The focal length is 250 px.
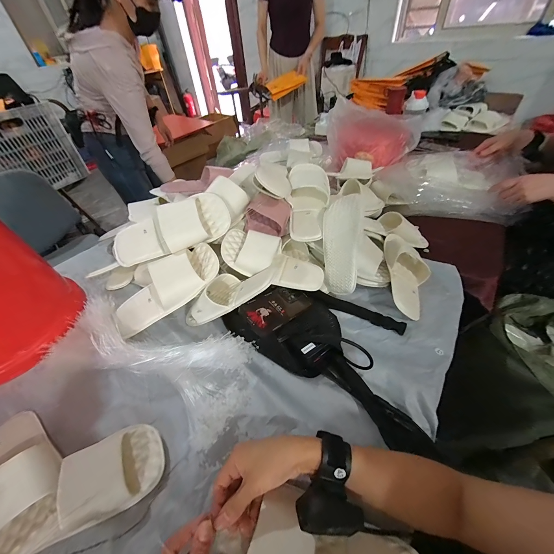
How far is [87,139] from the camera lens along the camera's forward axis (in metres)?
1.093

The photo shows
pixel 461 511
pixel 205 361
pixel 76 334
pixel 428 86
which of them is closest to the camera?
pixel 461 511

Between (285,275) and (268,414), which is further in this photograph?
(285,275)

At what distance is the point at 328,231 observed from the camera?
1.890 feet

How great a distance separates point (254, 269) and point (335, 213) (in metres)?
0.225

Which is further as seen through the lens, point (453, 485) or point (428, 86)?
point (428, 86)

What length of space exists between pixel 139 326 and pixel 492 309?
31.96 inches

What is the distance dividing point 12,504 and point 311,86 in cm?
247.5

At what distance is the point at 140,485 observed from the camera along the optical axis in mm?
346

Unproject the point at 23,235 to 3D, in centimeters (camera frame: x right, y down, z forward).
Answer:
(-106.2, -17.4, 105.2)

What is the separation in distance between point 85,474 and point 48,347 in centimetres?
30.1

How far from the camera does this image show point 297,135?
4.236ft

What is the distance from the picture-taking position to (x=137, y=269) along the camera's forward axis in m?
0.593

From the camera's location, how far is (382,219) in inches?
27.53

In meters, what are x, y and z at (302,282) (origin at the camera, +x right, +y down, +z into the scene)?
(0.057, 0.013, 0.555)

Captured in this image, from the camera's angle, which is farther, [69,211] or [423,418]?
[69,211]

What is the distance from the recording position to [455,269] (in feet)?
1.982

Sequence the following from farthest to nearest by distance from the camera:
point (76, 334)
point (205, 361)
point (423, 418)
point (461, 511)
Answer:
1. point (76, 334)
2. point (205, 361)
3. point (423, 418)
4. point (461, 511)

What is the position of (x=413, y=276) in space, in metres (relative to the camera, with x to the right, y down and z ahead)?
(0.318, -0.001, 0.583)

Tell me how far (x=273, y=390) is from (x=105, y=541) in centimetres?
27.8

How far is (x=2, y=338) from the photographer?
17.99 inches

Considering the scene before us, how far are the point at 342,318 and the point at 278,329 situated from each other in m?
0.151

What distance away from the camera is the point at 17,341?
1.547ft
